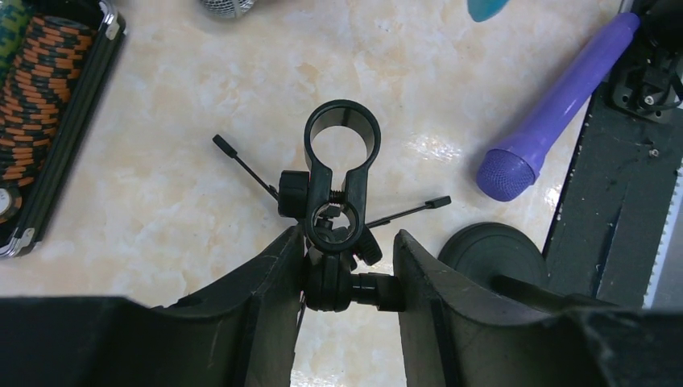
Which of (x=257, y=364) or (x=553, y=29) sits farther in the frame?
(x=553, y=29)

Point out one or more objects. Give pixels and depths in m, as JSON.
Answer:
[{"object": "stand clip", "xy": [341, 161], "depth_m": 0.319}]

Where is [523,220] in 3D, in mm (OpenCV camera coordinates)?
(175, 27, 343)

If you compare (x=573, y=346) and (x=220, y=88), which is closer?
(x=573, y=346)

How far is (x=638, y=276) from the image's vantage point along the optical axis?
35.1cm

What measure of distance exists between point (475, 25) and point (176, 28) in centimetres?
28.1

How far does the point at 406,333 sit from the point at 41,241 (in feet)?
0.987

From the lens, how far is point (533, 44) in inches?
13.85

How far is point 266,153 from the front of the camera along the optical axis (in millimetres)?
310

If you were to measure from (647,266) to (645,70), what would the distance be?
19.9 centimetres

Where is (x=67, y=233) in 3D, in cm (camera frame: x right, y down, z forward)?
(-23.1, 3.3, 28.4)

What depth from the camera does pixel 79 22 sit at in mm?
265

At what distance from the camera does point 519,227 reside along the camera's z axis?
34.3 centimetres

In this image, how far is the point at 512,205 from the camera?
0.342m

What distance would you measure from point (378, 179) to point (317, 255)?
0.205 meters

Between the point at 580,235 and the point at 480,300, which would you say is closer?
the point at 480,300

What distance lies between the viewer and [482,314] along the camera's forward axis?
2.48 inches

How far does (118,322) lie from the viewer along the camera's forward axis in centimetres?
3.7
